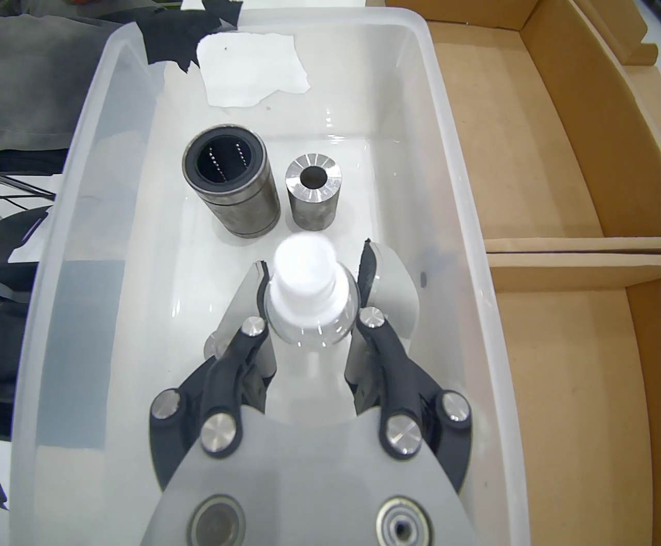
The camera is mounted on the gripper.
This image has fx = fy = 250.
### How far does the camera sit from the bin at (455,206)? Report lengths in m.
It's 0.114 metres away.

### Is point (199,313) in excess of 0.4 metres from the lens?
no

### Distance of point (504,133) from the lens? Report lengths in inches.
Depth: 9.5 inches.

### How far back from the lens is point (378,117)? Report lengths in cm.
Roughly 21.4 centimetres.

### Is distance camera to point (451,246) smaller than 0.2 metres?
yes

